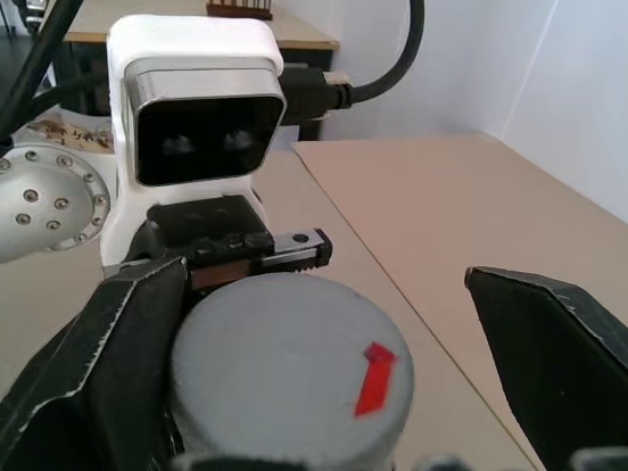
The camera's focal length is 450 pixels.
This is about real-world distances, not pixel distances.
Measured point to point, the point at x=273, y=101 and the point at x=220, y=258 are 4.9 cm apart.
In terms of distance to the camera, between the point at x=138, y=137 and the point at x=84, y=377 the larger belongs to the point at x=138, y=137.
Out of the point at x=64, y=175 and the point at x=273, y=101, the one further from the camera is the point at x=64, y=175.
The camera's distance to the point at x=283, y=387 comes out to 8.2 cm.
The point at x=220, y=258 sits 13.6 cm from the camera.
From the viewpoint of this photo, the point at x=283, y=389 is 8.2 cm away.
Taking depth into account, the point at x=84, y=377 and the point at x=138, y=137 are 7.6 cm apart.
